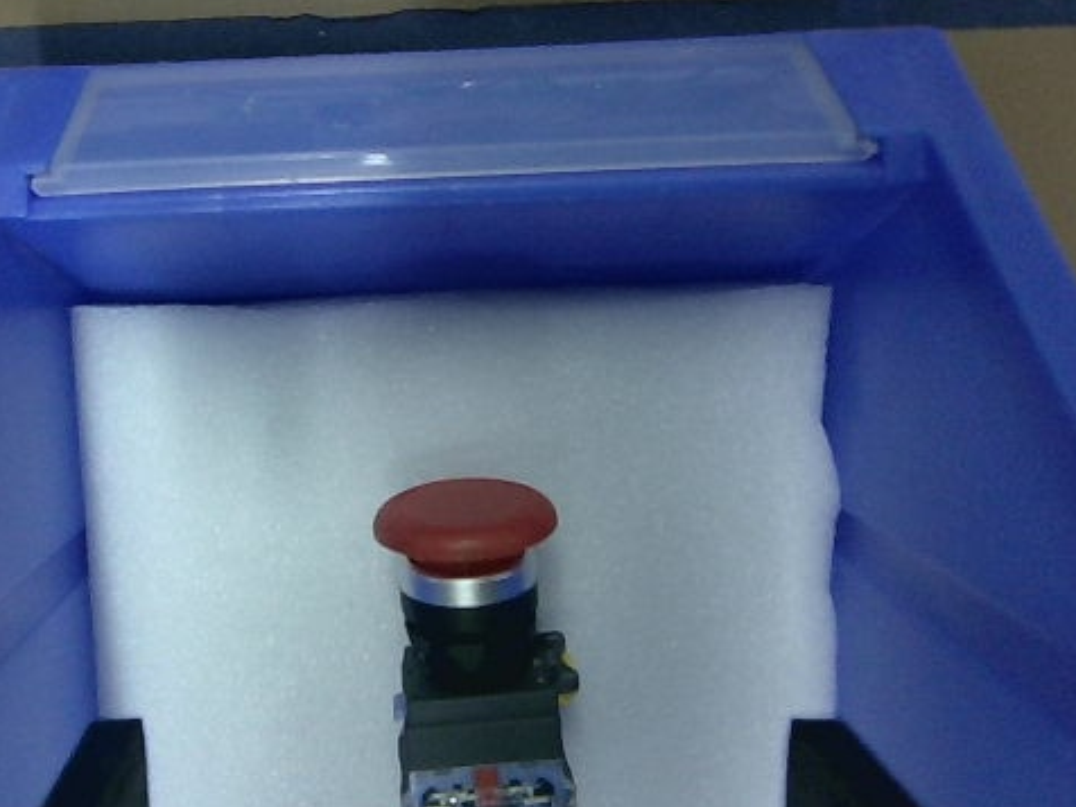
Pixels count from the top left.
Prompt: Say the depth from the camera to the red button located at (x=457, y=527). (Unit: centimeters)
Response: 20.8cm

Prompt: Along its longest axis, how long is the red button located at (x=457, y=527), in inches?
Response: 1.4in

